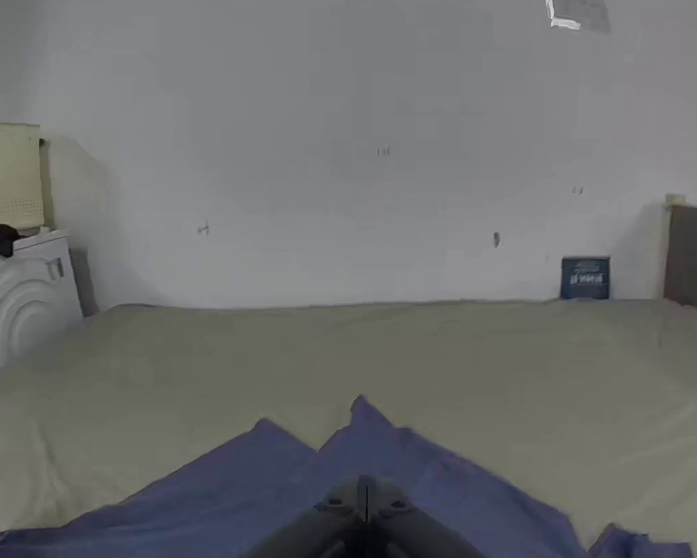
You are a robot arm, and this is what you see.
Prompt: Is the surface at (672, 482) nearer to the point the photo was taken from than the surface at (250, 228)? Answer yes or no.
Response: Yes

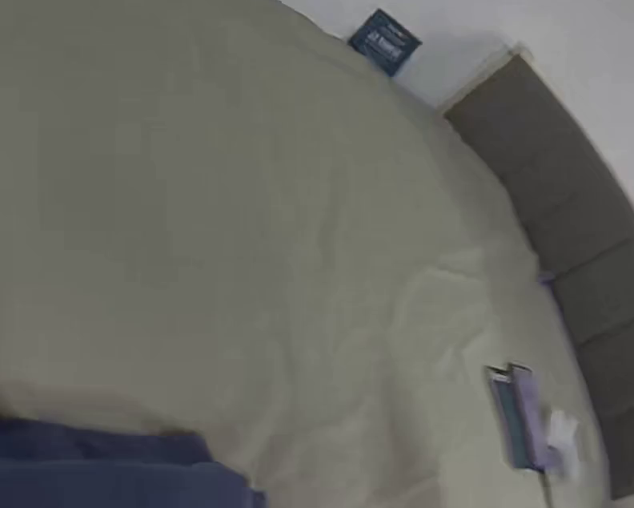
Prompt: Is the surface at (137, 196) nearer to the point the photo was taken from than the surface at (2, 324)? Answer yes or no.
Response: No

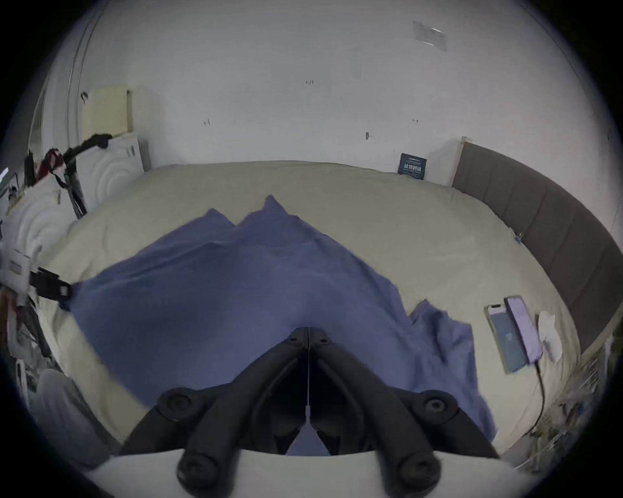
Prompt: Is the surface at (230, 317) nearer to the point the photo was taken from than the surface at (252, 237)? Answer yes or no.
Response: Yes

